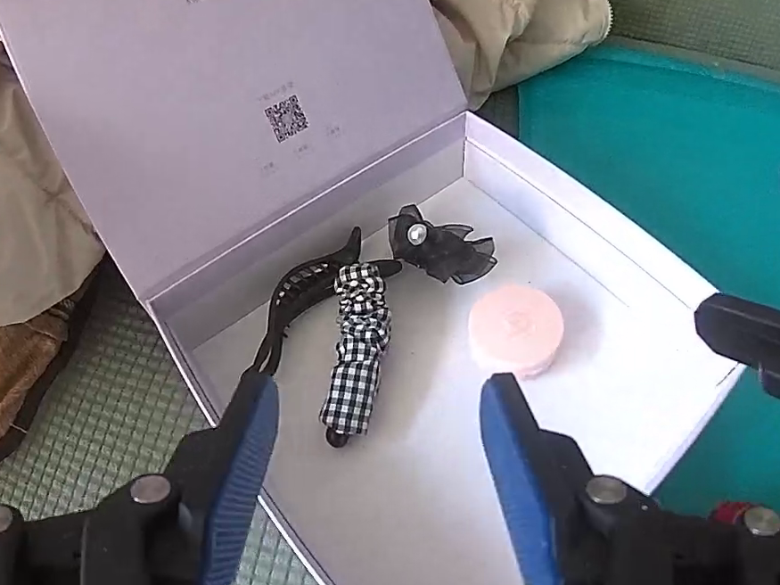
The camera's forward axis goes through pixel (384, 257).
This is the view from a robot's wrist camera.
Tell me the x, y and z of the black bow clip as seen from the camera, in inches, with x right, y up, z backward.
(1.4, -0.3, -11.6)
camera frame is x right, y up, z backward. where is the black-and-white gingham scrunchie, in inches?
(-0.5, -2.2, -10.5)
